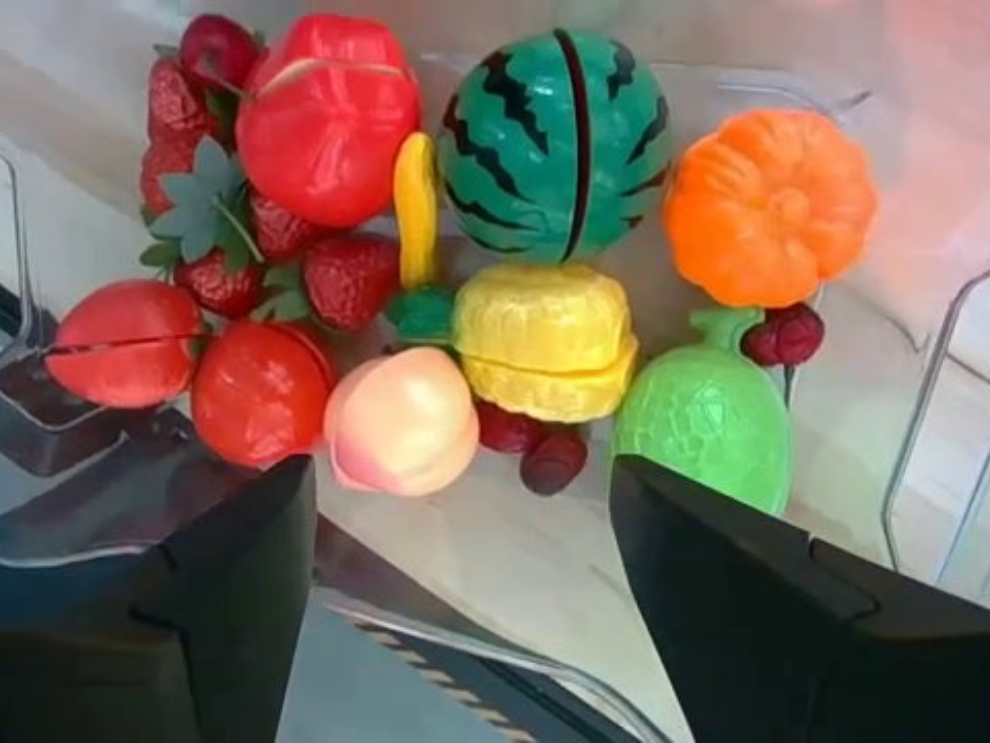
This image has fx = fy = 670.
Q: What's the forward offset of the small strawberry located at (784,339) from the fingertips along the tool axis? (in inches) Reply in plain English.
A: Along where the gripper points, the separation between its tips and the small strawberry located at (784,339) is 3.3 in.
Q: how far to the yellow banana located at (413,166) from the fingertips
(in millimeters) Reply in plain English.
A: From the fingertips, the distance to the yellow banana located at (413,166) comes to 109 mm.
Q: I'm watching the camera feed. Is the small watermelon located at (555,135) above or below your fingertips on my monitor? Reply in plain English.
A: In the image, the small watermelon located at (555,135) is above the fingertips.
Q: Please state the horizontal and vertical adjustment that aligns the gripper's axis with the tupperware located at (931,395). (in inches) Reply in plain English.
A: To center the tupperware located at (931,395) on the tool axis, the gripper moves 5.7 in to the right and 0.9 in down.
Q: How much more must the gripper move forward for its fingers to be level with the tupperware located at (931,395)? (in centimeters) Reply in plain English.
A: The along-axis distance from the fingertips to the tupperware located at (931,395) works out to 9.2 cm.
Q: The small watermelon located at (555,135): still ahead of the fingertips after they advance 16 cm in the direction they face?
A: no
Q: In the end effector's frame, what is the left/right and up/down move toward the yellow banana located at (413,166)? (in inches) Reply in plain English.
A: To center the yellow banana located at (413,166) on the tool axis, the gripper moves 0.5 in to the left and 1.7 in up.
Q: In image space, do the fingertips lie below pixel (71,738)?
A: No.
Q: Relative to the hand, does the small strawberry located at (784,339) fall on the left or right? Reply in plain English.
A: To bring the tool in line with the small strawberry located at (784,339), nudge it right.
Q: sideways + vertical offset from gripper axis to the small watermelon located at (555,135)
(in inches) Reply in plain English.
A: Aligning the claw with the small watermelon located at (555,135) in the end effector's frame takes 0.9 in to the right and 2.0 in up.
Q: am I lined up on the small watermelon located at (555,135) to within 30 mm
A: no
